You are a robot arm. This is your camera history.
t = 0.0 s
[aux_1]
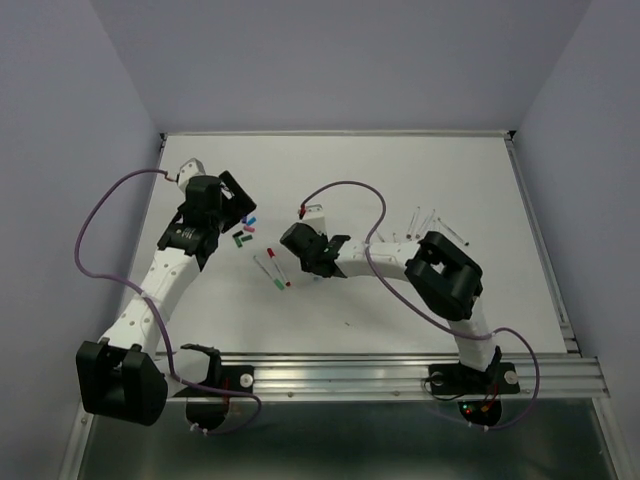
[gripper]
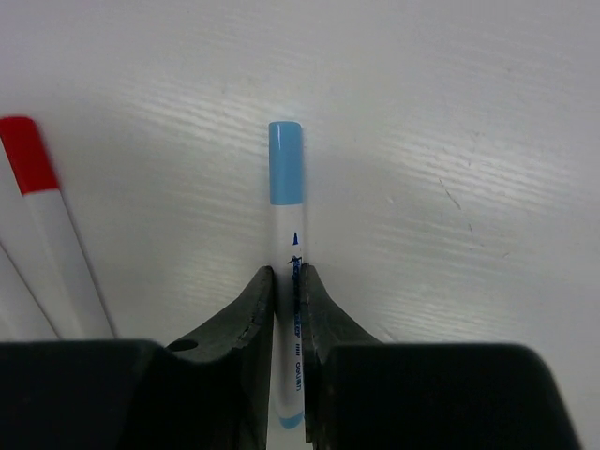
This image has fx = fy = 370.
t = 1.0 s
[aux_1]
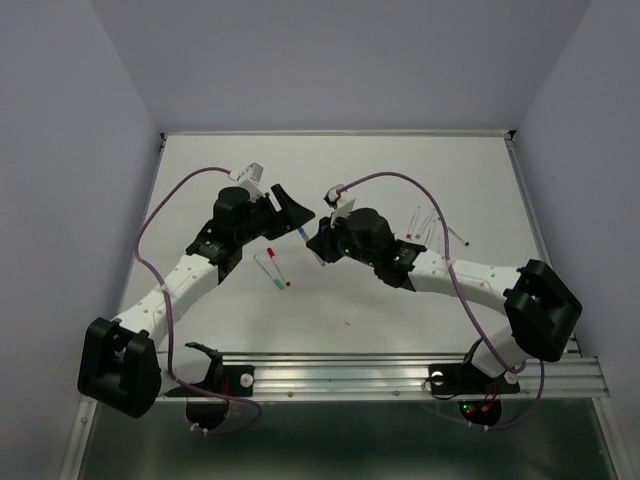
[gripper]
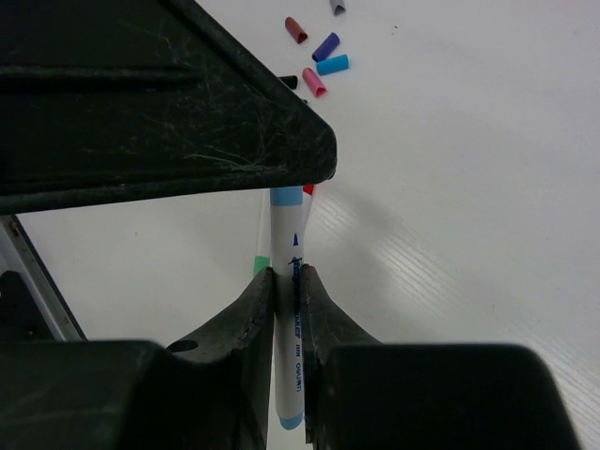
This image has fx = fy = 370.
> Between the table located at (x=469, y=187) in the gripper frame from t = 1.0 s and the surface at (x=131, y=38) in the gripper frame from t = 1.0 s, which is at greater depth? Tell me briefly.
That would be the table located at (x=469, y=187) in the gripper frame from t = 1.0 s.
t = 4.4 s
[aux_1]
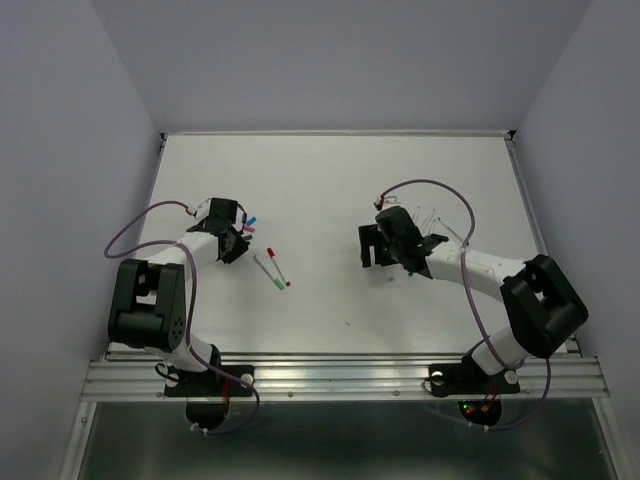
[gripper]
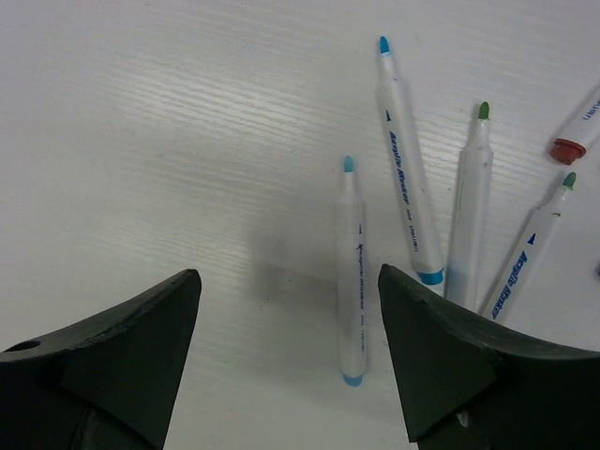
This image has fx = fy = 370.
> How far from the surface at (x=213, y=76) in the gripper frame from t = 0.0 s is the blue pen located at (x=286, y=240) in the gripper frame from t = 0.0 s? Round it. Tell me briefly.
About 7 cm.
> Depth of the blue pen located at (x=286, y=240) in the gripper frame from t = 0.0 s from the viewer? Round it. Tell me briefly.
About 14 cm from the camera.
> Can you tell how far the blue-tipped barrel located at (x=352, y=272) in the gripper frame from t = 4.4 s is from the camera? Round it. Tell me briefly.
18 cm, roughly.
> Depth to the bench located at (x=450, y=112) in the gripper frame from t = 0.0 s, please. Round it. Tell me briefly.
I'd say 14 cm.
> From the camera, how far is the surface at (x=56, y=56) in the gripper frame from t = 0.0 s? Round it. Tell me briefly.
14 cm, roughly.
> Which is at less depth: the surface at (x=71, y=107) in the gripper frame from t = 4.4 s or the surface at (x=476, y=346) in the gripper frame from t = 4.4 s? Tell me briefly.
The surface at (x=476, y=346) in the gripper frame from t = 4.4 s is closest.
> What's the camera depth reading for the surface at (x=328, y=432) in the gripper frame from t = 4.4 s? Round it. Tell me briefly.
It's about 20 cm away.
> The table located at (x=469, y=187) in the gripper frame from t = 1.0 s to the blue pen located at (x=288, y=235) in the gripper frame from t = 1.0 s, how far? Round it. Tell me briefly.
It's about 20 cm.
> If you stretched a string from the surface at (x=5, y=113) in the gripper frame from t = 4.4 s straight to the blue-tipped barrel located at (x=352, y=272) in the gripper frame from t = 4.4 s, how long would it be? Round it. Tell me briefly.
About 19 cm.
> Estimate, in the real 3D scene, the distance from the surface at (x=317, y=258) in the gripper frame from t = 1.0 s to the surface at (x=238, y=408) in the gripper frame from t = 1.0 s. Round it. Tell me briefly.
It comes to 25 cm.
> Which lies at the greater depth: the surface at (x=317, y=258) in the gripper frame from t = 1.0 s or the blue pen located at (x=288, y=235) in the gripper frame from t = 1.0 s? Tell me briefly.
I think the surface at (x=317, y=258) in the gripper frame from t = 1.0 s.
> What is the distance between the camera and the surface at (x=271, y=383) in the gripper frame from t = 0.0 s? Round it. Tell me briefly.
That's 15 cm.
